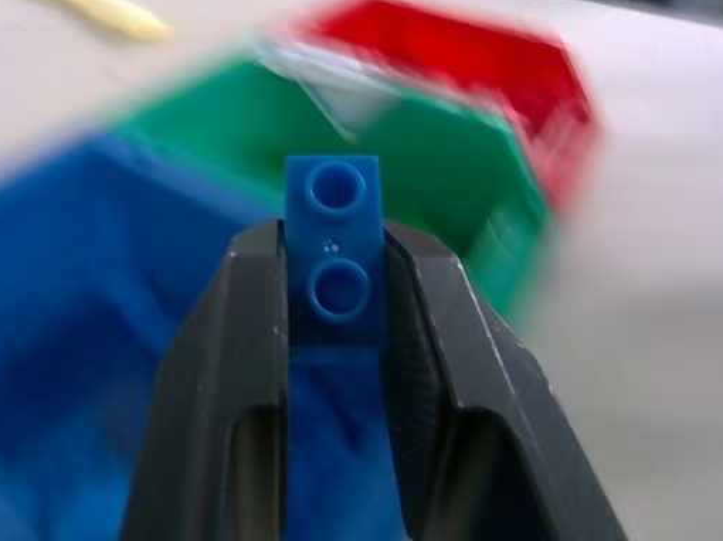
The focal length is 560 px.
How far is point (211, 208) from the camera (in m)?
0.196
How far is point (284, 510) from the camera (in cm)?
6.2
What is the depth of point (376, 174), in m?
0.089
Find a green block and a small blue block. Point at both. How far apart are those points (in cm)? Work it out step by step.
Green block: pixel (494, 193), depth ≈ 26.1 cm
Small blue block: pixel (333, 197), depth ≈ 8.9 cm
Gap across the image ≈ 8.9 cm
Depth gap = 26.1 - 8.9 = 17.2 cm
Total distance = √(gap across the image² + depth gap²) = √(8.9² + 17.2²) = 19.4 cm
